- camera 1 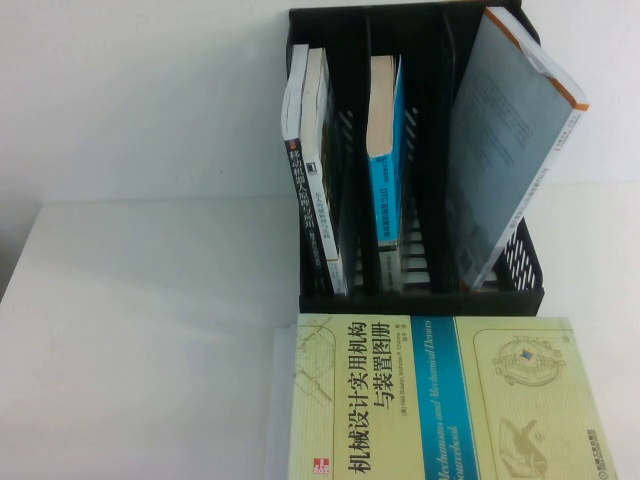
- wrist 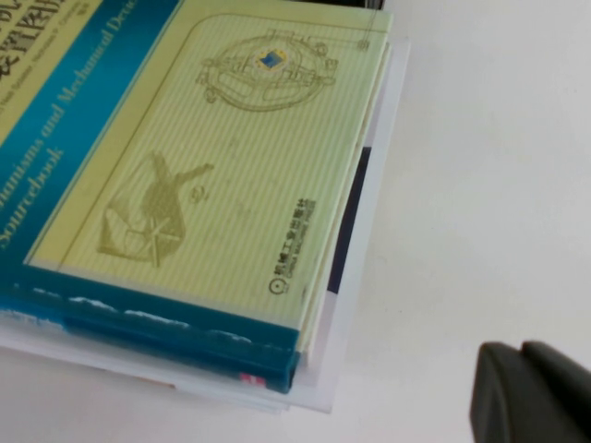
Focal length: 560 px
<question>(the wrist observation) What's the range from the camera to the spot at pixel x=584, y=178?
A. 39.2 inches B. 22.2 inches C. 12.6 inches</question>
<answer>C</answer>
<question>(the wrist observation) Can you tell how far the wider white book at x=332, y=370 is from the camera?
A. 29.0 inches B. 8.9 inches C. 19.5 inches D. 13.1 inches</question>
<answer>B</answer>
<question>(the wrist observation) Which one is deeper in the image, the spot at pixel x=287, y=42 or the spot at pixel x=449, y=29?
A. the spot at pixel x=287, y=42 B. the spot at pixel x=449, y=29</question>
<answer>B</answer>
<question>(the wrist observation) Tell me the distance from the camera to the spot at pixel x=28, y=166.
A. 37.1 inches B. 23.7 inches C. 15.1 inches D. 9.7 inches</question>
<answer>D</answer>
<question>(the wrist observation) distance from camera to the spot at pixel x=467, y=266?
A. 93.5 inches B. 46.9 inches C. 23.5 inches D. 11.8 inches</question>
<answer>D</answer>
